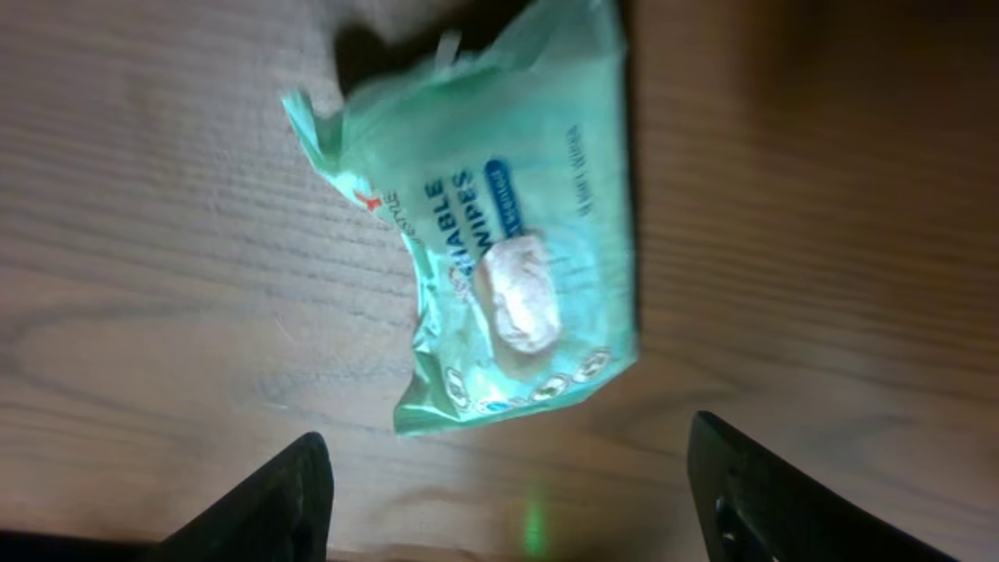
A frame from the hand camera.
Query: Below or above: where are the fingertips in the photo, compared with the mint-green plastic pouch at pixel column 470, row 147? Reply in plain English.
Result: In the photo, the fingertips are below the mint-green plastic pouch at pixel column 470, row 147.
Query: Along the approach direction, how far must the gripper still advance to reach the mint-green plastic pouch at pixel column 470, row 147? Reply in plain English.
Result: Only counting the approach direction, the mint-green plastic pouch at pixel column 470, row 147 is forward of the fingertip plane by 1.6 inches.
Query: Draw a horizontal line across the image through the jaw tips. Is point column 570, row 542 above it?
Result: No.
